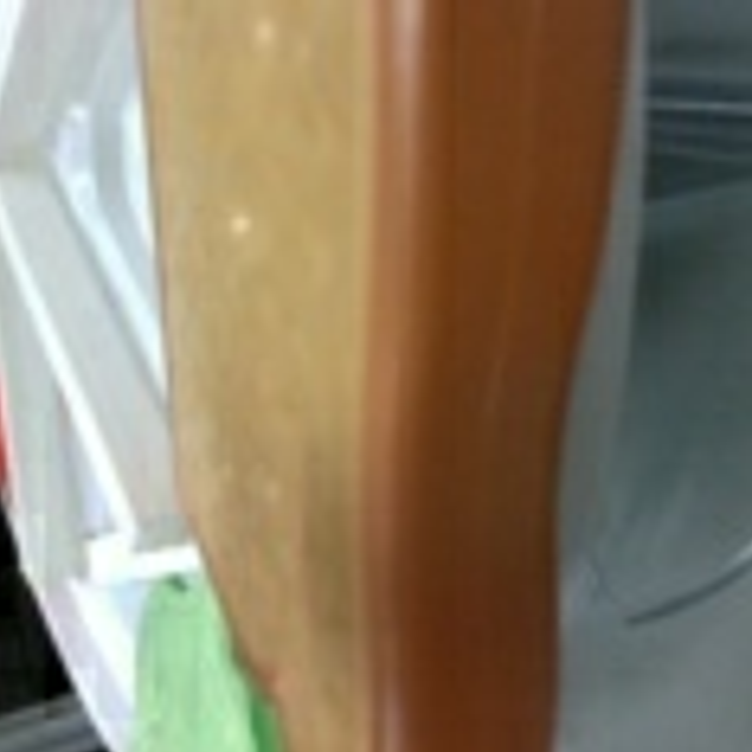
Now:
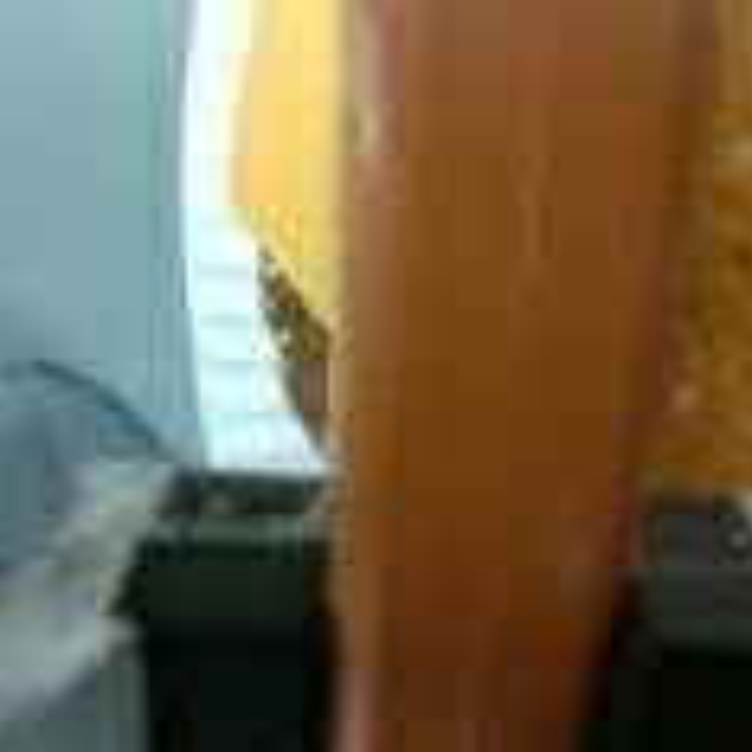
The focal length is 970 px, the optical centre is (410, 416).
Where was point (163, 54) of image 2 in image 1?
out of view
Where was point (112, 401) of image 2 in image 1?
out of view
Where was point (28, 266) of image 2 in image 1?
out of view
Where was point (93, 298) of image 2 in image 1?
out of view
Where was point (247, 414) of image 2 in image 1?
out of view
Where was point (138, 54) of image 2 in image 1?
out of view
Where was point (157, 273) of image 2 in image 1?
out of view
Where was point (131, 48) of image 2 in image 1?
out of view
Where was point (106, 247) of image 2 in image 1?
out of view
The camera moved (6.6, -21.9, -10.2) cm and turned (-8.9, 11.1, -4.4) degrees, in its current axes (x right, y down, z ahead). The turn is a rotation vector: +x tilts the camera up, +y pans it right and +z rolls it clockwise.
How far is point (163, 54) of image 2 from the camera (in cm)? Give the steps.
Same point in image 1: out of view, so can't triangulate
Estimated depth ≈ 21.0 cm
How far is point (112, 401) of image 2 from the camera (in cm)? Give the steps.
Same point in image 1: out of view, so can't triangulate
Estimated depth ≈ 25.6 cm
